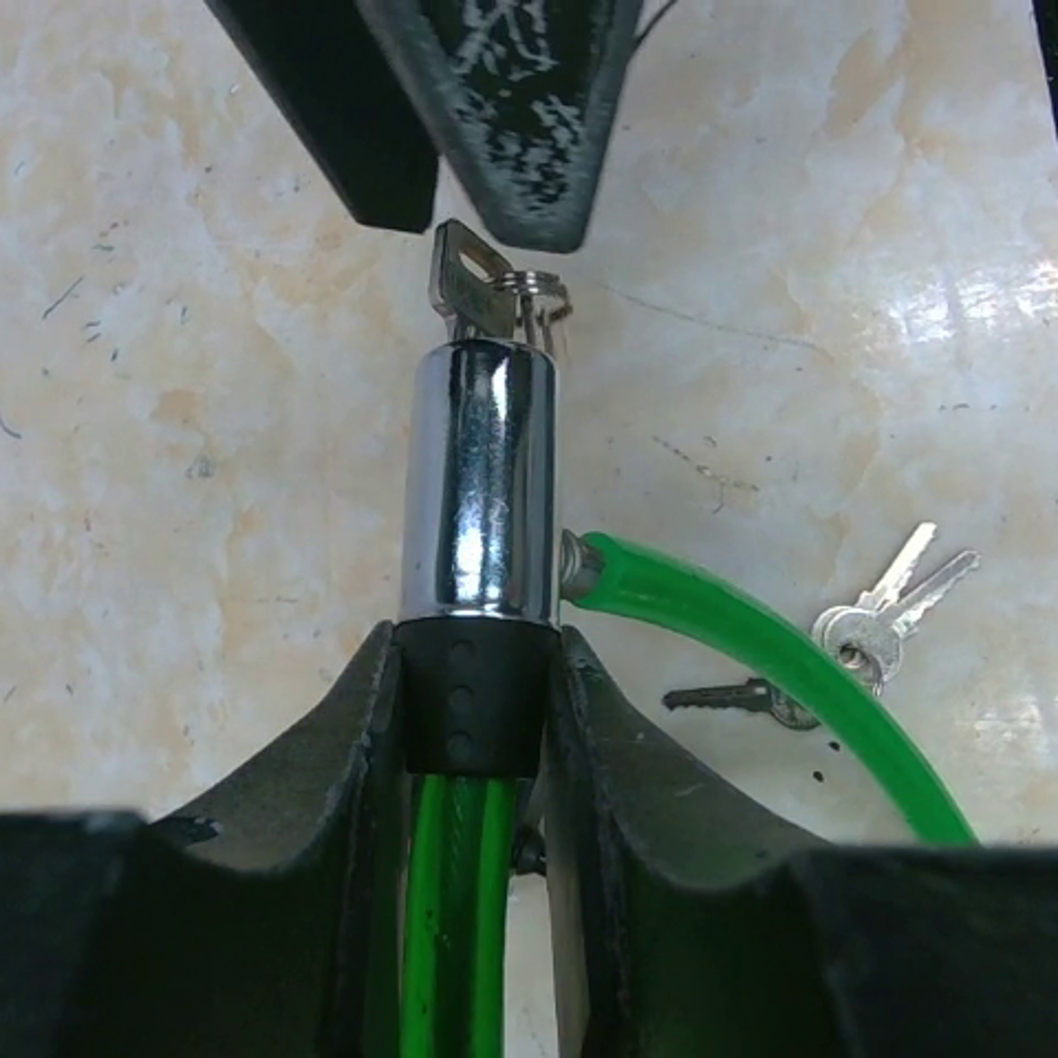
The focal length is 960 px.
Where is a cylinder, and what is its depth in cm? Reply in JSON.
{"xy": [483, 428], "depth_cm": 12.4}
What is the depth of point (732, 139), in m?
0.27
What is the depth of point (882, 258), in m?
0.25
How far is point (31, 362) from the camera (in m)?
0.37
